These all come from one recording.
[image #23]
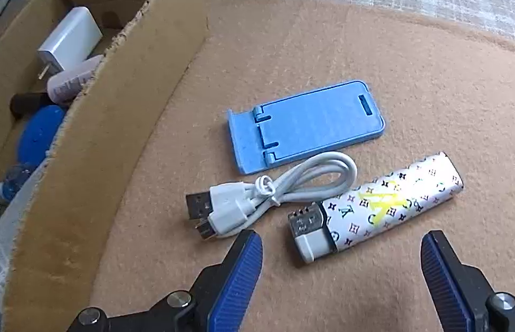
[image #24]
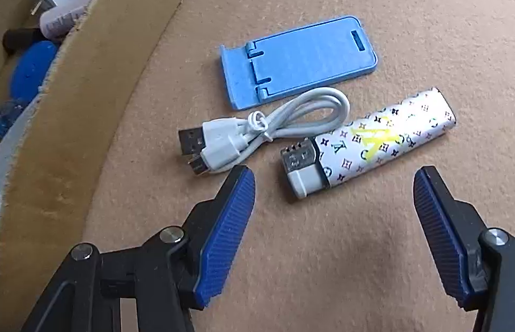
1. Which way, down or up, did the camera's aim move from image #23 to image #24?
Down.
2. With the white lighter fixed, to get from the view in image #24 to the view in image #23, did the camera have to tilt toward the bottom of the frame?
No.
